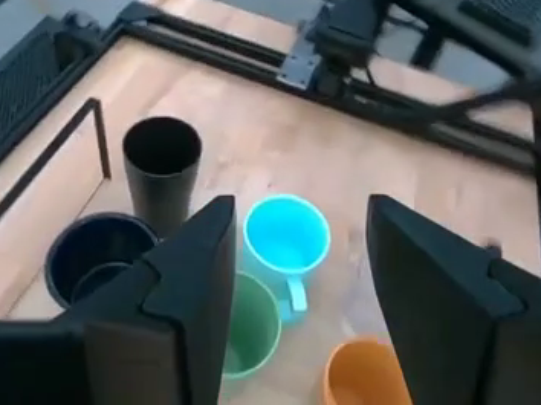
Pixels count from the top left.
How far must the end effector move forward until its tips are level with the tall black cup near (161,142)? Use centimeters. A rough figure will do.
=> 39 cm
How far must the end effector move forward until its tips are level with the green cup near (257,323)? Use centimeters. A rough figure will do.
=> 25 cm
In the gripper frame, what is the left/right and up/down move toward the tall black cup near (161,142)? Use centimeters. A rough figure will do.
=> left: 11 cm, down: 13 cm
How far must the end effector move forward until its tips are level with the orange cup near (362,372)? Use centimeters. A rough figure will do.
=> 24 cm
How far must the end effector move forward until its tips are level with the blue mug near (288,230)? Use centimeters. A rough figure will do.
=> 36 cm
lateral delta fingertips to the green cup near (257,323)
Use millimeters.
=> left: 12 mm
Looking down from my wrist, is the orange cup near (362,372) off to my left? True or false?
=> false
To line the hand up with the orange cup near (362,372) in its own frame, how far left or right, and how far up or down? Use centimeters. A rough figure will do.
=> right: 8 cm, down: 29 cm
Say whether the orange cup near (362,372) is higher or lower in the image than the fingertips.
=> lower
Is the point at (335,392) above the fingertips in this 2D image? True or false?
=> false
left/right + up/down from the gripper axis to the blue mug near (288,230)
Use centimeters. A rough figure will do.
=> right: 2 cm, down: 22 cm
